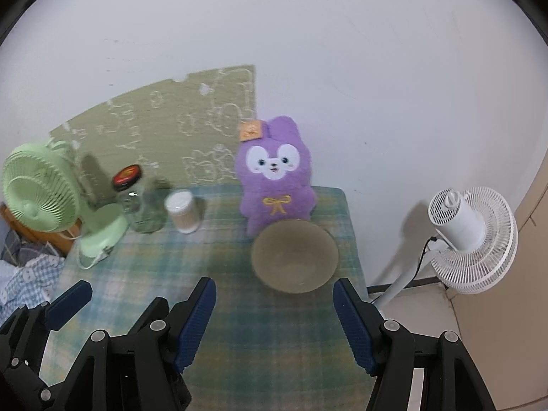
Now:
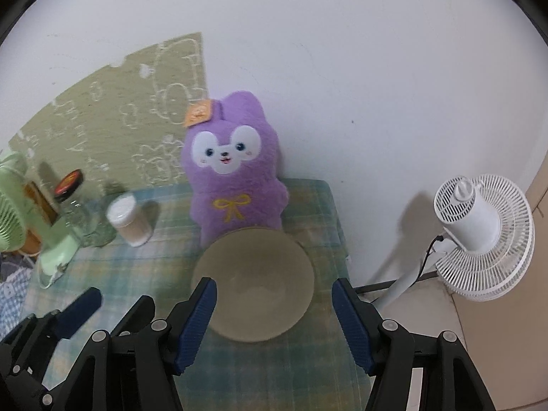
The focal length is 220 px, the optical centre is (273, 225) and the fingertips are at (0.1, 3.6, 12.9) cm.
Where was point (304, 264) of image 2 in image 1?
[332, 247]
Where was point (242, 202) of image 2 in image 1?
[285, 201]
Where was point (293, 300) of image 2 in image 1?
[322, 272]
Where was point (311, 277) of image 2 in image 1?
[336, 257]
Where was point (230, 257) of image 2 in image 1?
[277, 239]
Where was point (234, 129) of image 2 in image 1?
[280, 146]
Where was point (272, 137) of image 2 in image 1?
[307, 154]
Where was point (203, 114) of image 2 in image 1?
[254, 132]
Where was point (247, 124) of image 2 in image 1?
[289, 143]
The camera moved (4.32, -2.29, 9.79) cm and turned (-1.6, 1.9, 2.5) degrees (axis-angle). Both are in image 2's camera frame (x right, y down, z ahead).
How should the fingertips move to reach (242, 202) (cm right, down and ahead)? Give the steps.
Match in image 1: (285, 201)
Lens distortion: small
Corrected for the turn = (285, 201) rotated by (1.6, -1.9, -2.5) degrees = (277, 194)
Parallax in x = 277 - 242 = 35 px
Pixels from centre = 277 - 273 = 4 px
Depth = (focal length × move right - pixels from centre × move ahead) / parallax = (220 × 4.32 - 4 × 9.79) / 35 = (950.4 - 39.16) / 35 = 911.24 / 35 = 26.0 cm
Right of the camera = (x - centre x) × depth / focal length = (242 - 273) × 26.0 / 220 = -3.7 cm
Down from the camera = (y - centre y) × depth / focal length = (202 - 225) × 26.0 / 220 = -2.7 cm
Offset = (right, down, depth) - fingertips = (-3.7, -2.7, 26.0) - (0.1, 3.6, 12.9) = (-3.8, -6.3, 13.1) cm
Between the fingers? no
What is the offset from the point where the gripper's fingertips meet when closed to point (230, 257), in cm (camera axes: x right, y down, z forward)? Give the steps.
Match in image 1: (277, 239)
Lens distortion: small
Corrected for the turn = (277, 239) rotated by (1.6, -1.9, -2.5) degrees = (270, 233)
Parallax in x = 270 - 230 = 40 px
Pixels from centre = 270 - 273 = -3 px
Depth = (focal length × move right - pixels from centre × move ahead) / parallax = (220 × 4.32 - (-3) × 9.79) / 40 = (950.4 - (-29.37)) / 40 = 979.77 / 40 = 24.5 cm
Right of the camera = (x - centre x) × depth / focal length = (230 - 273) × 24.5 / 220 = -4.8 cm
Down from the camera = (y - centre y) × depth / focal length = (257 - 225) × 24.5 / 220 = 3.6 cm
Offset = (right, down, depth) - fingertips = (-4.8, 3.6, 24.5) - (0.1, 3.6, 12.9) = (-4.9, 0.0, 11.6) cm
Between the fingers? no
